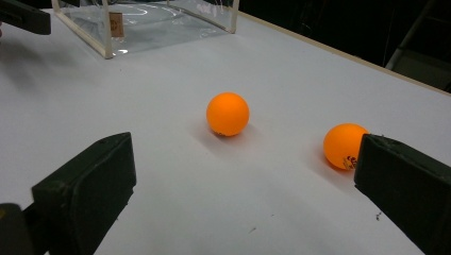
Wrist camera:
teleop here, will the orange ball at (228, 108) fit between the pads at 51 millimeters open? Yes.
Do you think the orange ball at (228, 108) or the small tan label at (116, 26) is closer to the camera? The orange ball.
